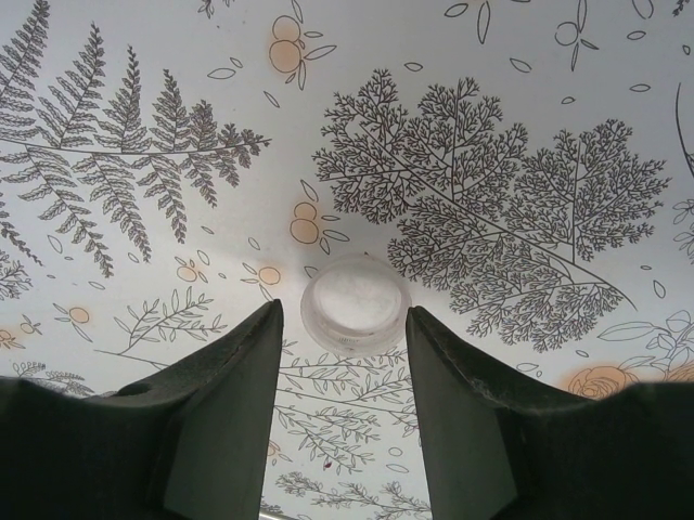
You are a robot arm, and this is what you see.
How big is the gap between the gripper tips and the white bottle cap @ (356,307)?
22 millimeters.
